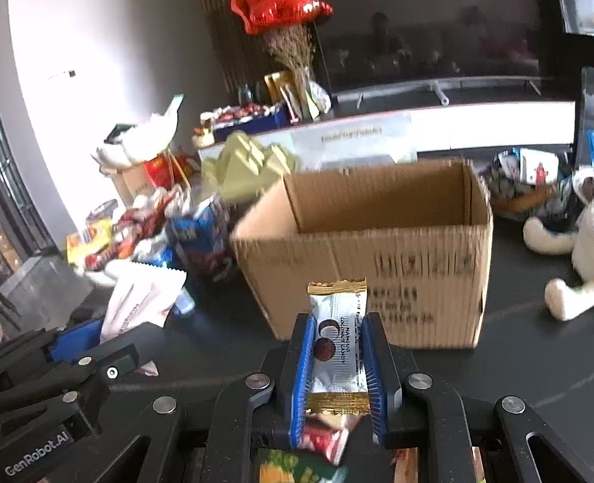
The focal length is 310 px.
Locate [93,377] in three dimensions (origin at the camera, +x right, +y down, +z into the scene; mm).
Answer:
(-83, 53, 96)

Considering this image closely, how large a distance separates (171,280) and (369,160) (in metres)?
0.398

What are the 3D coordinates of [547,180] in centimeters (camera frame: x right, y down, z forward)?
(38.2, -9.6, 35.7)

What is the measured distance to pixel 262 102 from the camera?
1638 mm

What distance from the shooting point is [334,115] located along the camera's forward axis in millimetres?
1381

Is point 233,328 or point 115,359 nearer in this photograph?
point 115,359

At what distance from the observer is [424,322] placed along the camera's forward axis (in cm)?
26.8

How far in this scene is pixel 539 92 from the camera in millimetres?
1036

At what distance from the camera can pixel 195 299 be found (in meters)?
0.467

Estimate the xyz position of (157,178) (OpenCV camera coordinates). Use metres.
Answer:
(-1.175, -0.512, 2.382)

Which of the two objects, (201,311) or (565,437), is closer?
(565,437)

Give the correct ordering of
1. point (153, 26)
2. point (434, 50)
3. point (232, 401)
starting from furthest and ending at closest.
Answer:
1. point (153, 26)
2. point (434, 50)
3. point (232, 401)

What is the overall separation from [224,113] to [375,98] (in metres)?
0.808

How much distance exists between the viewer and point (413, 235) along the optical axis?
21.7 centimetres

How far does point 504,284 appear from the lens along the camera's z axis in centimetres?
32.2

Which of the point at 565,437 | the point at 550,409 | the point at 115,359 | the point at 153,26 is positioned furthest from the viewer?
the point at 153,26

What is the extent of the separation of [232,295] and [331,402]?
383 mm

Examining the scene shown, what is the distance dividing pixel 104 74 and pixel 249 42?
4.629 feet

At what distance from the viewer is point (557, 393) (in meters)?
0.191

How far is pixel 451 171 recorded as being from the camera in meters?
0.312

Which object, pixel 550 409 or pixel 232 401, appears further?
pixel 550 409

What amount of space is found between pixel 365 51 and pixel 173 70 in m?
2.258

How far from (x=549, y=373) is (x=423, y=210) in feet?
0.794
